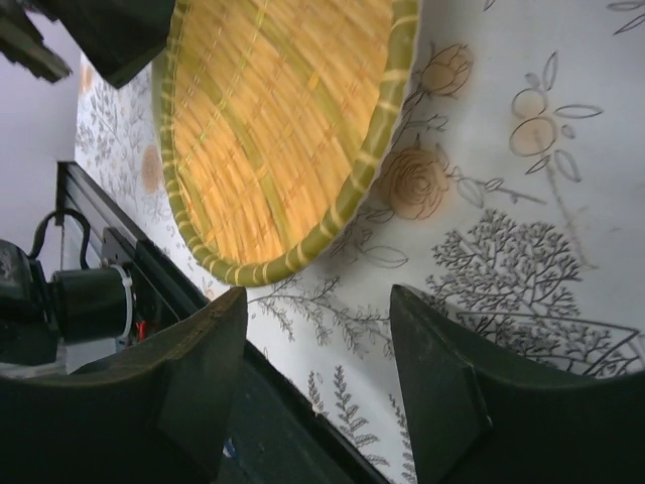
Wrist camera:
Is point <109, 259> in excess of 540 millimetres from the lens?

No.

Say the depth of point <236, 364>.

Somewhere near 12.9 centimetres.

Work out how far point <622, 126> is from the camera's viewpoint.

It's 10.1 centimetres away.

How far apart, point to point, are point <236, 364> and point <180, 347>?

roughly 4.4 centimetres

